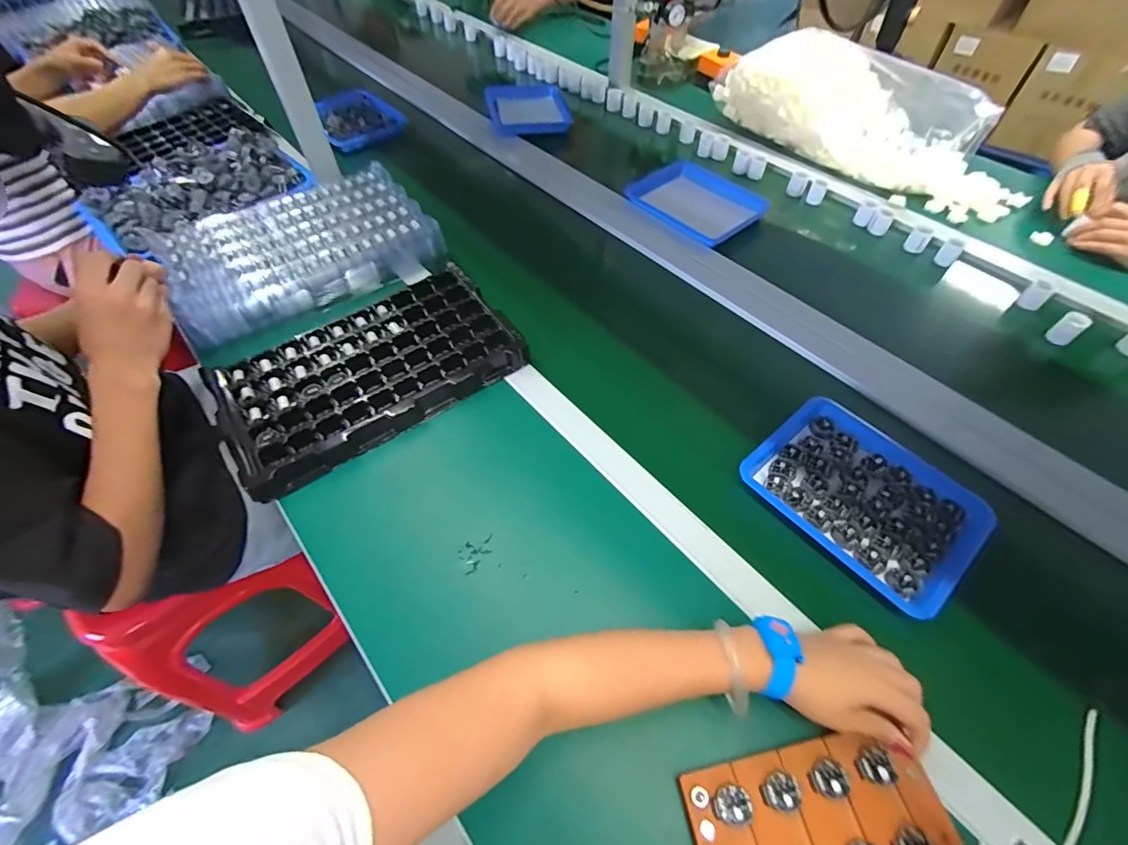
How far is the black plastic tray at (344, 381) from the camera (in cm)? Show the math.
Opposite edges: (225, 443), (509, 321)
Real size ≈ 40.1 cm
Apparent size = √((509 - 225)² + (443 - 321)²) = 309 px
Focal length ≈ 480 px
Distance = focal length × real size / apparent size = 480 × 40.1 / 309 = 62.3 cm
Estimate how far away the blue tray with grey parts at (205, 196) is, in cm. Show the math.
Opposite edges: (94, 235), (282, 150)
Real size ≈ 35.2 cm
Apparent size = √((282 - 94)² + (235 - 150)²) = 206 px
Distance = focal length × real size / apparent size = 480 × 35.2 / 206 = 82.0 cm
